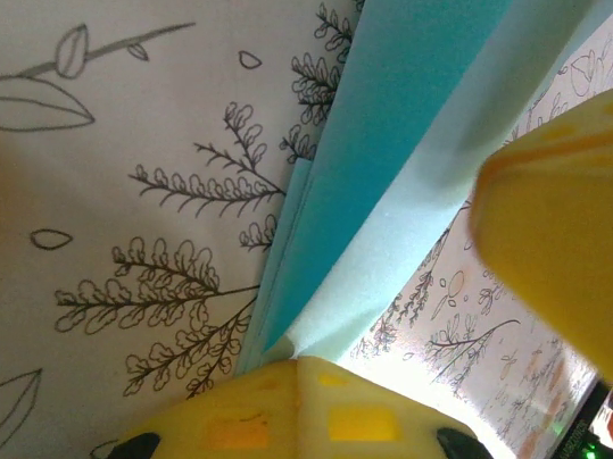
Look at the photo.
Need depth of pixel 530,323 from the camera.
21.2 cm

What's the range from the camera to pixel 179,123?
6.2 cm

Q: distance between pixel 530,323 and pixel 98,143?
21.2 cm

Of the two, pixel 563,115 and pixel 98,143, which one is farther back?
pixel 563,115

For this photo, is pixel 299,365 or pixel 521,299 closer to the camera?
pixel 521,299

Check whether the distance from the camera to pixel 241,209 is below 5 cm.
no

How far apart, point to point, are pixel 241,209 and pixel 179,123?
1.8 cm

